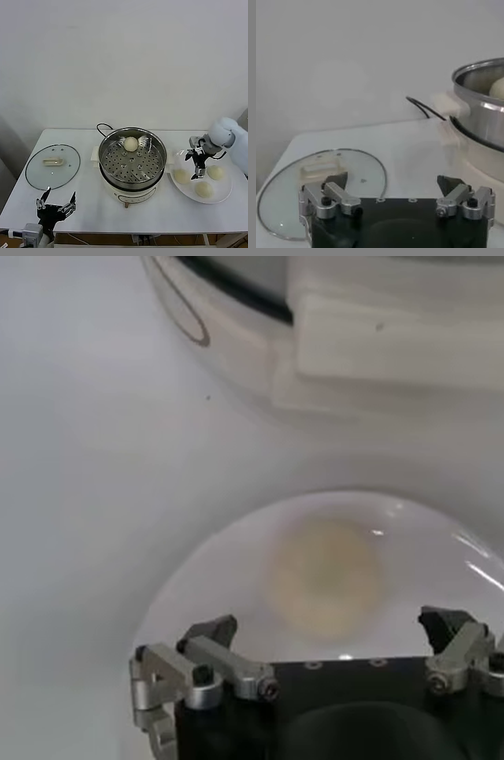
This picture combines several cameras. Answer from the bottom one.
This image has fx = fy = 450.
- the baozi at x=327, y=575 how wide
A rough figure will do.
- Something like 8 centimeters.
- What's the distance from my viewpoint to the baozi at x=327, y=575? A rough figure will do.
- Estimated at 33 centimeters.
